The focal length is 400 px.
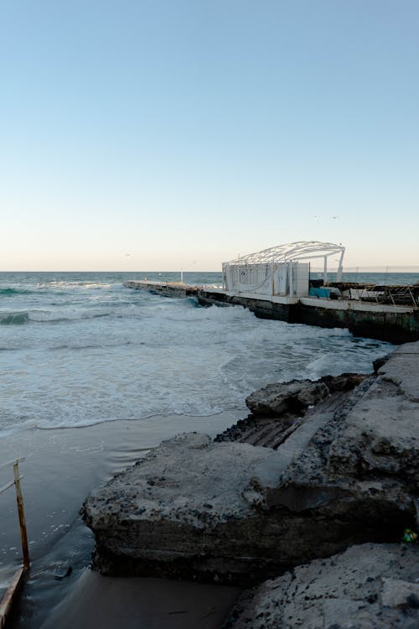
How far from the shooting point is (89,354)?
13102 mm

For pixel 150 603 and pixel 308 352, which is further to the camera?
pixel 308 352

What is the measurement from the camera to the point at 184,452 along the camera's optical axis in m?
4.20

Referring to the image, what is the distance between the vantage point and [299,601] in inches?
89.4

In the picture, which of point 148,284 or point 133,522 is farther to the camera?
point 148,284

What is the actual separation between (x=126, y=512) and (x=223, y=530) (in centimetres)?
75

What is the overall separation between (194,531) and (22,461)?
3280mm

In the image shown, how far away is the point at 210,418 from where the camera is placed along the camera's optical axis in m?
6.80

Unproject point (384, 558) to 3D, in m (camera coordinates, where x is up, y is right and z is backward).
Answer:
(-1.46, 1.04, -2.38)

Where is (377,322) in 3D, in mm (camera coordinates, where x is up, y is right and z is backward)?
(-340, 7184, -17062)

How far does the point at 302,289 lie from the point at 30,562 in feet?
67.8

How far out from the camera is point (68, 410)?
727 centimetres

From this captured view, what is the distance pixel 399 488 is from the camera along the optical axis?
8.77ft

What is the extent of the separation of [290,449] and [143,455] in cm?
215

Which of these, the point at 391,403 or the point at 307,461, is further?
the point at 391,403

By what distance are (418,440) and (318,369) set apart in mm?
7708

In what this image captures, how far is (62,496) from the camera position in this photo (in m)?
4.35

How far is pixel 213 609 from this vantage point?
2.67m

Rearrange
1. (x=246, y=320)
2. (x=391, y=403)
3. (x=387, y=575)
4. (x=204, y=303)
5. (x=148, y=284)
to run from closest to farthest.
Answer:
(x=387, y=575)
(x=391, y=403)
(x=246, y=320)
(x=204, y=303)
(x=148, y=284)

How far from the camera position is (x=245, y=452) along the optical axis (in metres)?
4.06

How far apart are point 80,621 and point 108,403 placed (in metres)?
5.05

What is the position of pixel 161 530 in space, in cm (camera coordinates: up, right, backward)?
(-160, -36, -296)

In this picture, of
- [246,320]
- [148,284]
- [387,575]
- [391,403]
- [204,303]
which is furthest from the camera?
[148,284]
